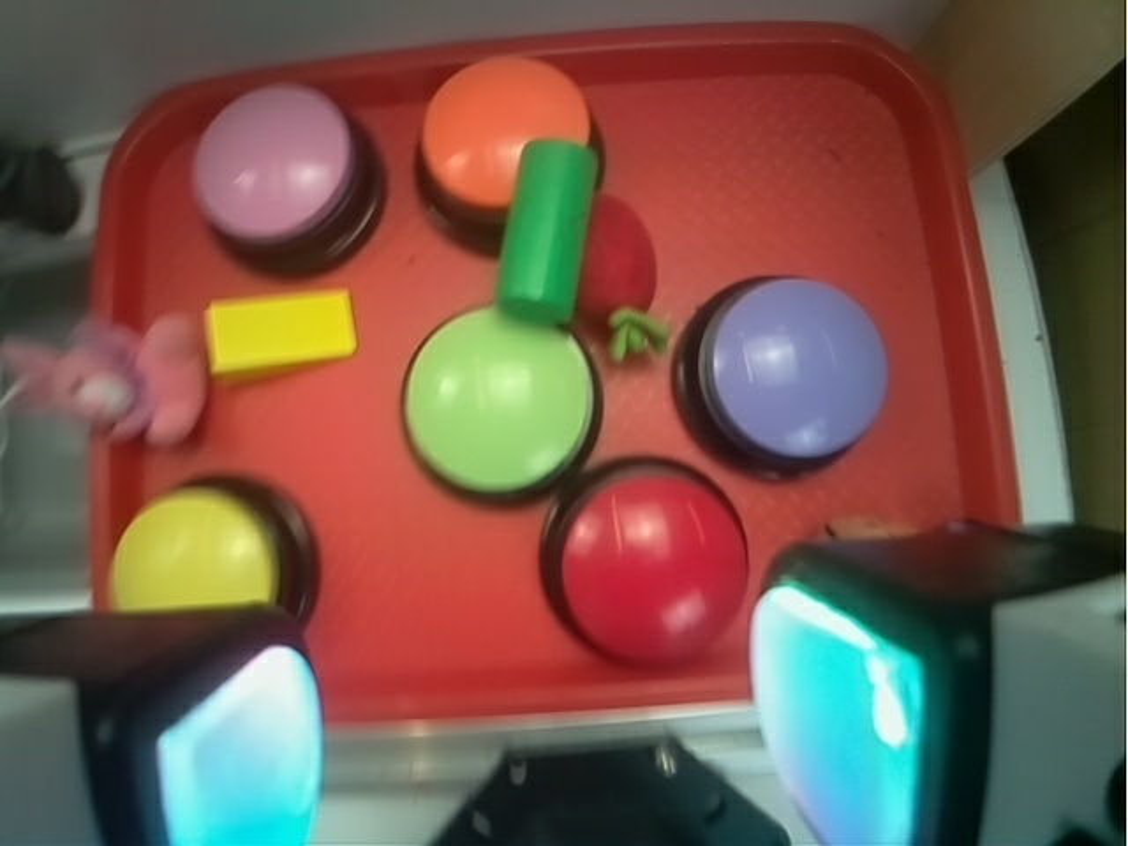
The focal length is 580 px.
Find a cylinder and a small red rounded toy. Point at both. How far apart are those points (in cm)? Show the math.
Cylinder: at (545, 230), depth ≈ 20.3 cm
Small red rounded toy: at (615, 254), depth ≈ 22.0 cm
Difference in the image plane ≈ 2.7 cm
Depth difference = 22.0 - 20.3 = 1.7 cm
Total distance = √(difference in the image plane² + depth difference²) = √(2.7² + 1.7²) = 3.2 cm
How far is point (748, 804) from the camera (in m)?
0.22
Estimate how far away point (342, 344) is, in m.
0.26
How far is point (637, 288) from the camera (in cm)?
22.4
